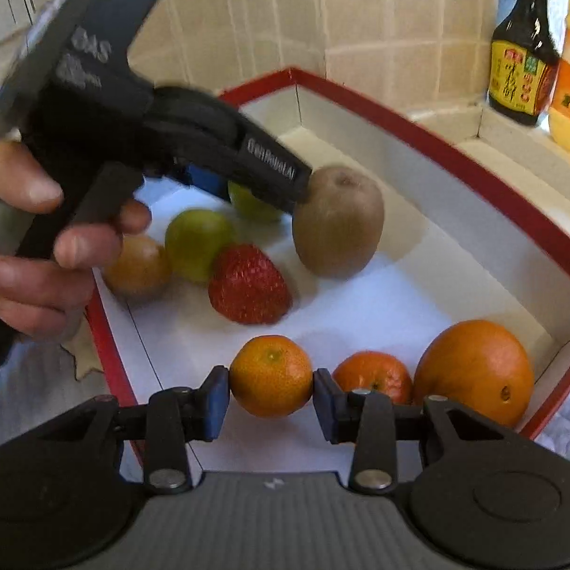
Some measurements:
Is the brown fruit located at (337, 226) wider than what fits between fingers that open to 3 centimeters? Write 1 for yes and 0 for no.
1
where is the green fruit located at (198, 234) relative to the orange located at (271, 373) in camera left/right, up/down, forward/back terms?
Left: 4.3 centimeters, up: 6.0 centimeters, forward: 8.2 centimeters.
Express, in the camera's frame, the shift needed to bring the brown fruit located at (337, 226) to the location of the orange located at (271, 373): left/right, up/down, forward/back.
Left: 3.1 centimeters, down: 5.9 centimeters, back: 4.8 centimeters.
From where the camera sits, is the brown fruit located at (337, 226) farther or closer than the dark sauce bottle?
Closer.
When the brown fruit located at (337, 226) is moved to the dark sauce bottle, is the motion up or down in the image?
Up.
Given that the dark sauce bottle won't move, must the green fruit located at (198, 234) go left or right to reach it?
Right.
